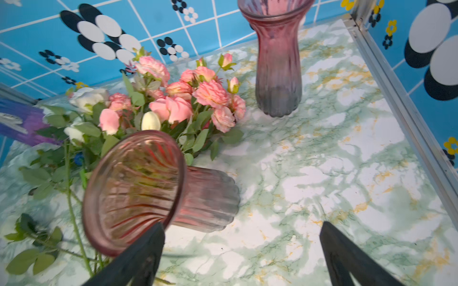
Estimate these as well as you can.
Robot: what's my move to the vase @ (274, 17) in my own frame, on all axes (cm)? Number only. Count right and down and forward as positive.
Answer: [4.0, -12.4, 16.0]
